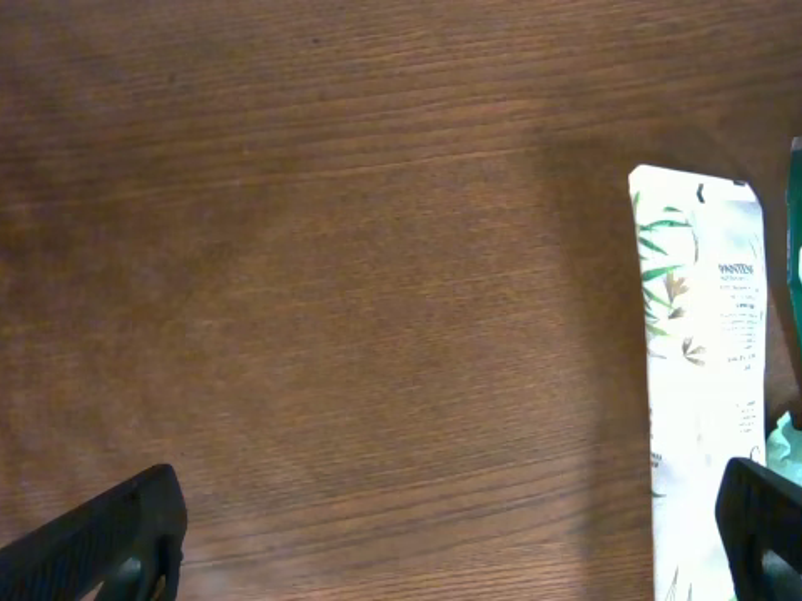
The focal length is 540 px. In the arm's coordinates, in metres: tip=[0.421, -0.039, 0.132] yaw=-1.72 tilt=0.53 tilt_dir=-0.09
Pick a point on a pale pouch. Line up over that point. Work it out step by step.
Pale pouch: at (695, 209)
Spot straight below the gripper: (463, 403)
Offset right in the picture ≈ 0.088 m
Offset up in the picture ≈ 0.077 m
Picture right, in the arm's axes = (cos(yaw), sin(yaw)) = (cos(-1.72), sin(-1.72)) = (-0.149, -0.989)
Picture up, in the arm's axes = (-sin(yaw), cos(yaw)) = (0.989, -0.149)
Move = offset right * picture right + offset up * picture up = 0.088 * (-0.149, -0.989) + 0.077 * (0.989, -0.149) = (0.063, -0.099) m
Target = tip + move = (0.421, -0.039) + (0.063, -0.099) = (0.484, -0.138) m
Distance to move = sqrt(0.063^2 + (-0.099)^2) = 0.117 m
Lined up before the move (within 0.02 m)? 0.117 >= 0.02, so no
